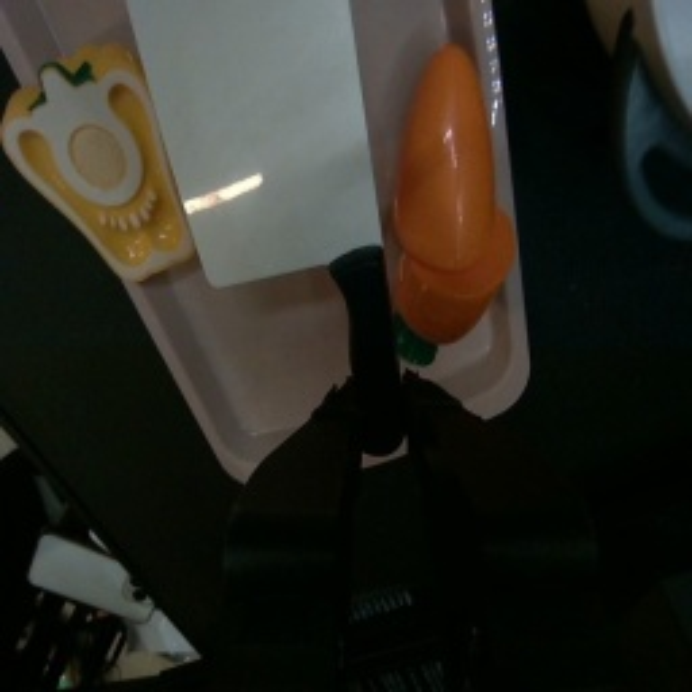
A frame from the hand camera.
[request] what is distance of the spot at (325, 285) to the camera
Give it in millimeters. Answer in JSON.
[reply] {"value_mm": 172}
